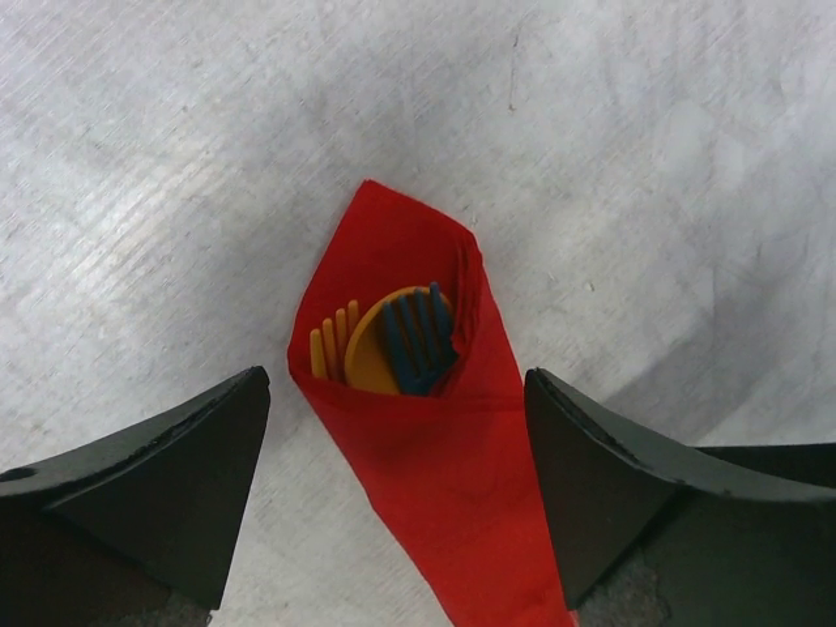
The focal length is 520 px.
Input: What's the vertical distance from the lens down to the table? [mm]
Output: 160 millimeters
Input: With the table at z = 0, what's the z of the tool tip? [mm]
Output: 26 millimeters
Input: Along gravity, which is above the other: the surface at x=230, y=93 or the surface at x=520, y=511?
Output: the surface at x=520, y=511
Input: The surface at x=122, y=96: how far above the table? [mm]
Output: 0 millimeters
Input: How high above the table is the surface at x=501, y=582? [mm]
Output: 25 millimeters
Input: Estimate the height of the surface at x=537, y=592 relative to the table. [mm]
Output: 26 millimeters
